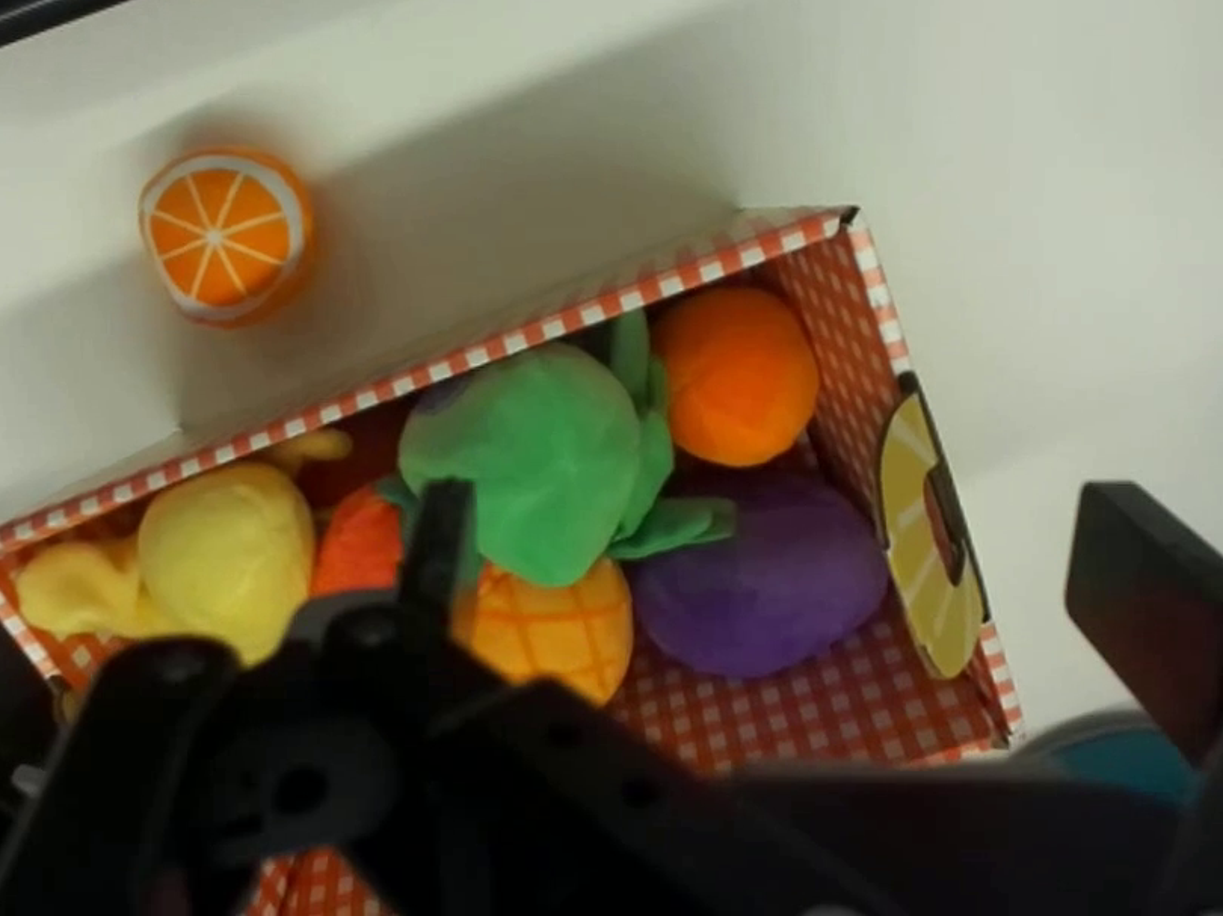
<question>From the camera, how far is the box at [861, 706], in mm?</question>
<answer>approx. 357 mm</answer>
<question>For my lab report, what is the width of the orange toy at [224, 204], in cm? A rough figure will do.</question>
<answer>approx. 5 cm</answer>
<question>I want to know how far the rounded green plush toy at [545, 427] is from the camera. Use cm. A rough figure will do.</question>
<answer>approx. 29 cm</answer>
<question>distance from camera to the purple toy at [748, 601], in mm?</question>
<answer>approx. 347 mm</answer>
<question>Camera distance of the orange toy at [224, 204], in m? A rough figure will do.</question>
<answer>approx. 0.33 m</answer>
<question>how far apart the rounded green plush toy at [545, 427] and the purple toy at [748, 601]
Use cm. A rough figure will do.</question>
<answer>approx. 10 cm</answer>
